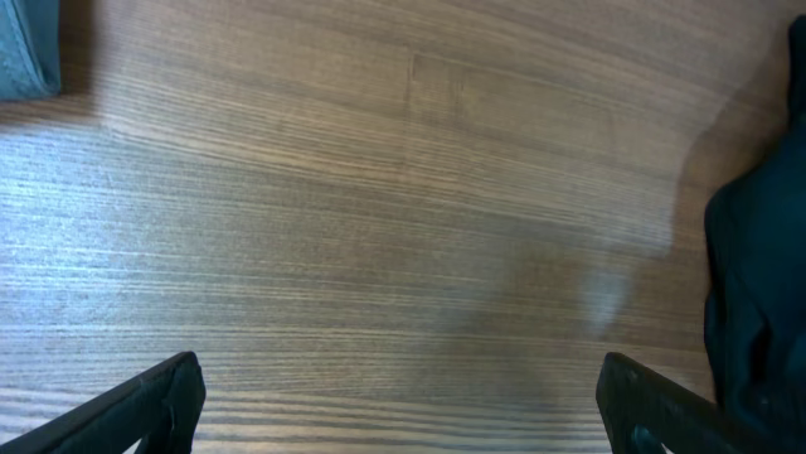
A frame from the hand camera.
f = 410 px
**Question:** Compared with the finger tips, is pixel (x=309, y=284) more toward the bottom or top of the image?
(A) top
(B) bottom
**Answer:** (A)

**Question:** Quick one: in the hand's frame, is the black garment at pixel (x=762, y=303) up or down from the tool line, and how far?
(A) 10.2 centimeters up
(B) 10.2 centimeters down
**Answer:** (B)

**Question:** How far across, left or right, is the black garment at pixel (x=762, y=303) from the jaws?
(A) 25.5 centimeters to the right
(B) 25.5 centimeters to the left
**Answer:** (A)

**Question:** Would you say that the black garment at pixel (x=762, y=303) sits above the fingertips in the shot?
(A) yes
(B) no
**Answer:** (A)

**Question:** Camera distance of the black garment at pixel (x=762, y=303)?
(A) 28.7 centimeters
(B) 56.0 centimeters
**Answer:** (A)

